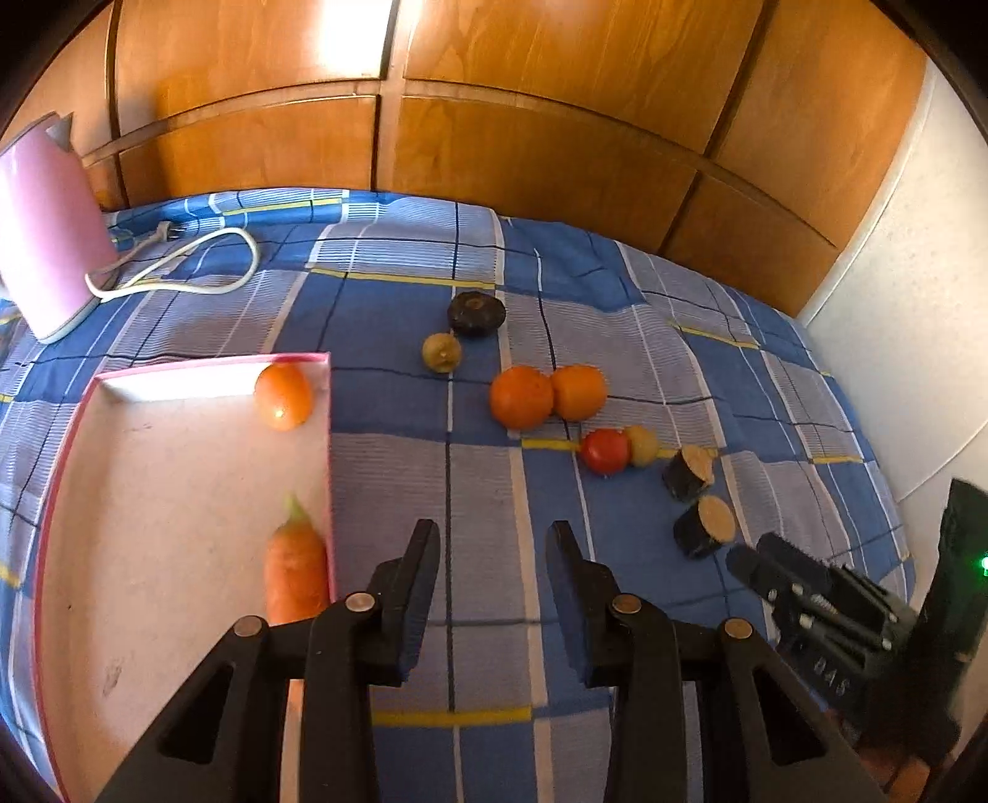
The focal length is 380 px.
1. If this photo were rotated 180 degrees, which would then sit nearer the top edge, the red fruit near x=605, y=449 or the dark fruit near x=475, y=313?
The red fruit
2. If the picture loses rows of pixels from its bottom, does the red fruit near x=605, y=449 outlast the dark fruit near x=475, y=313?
No
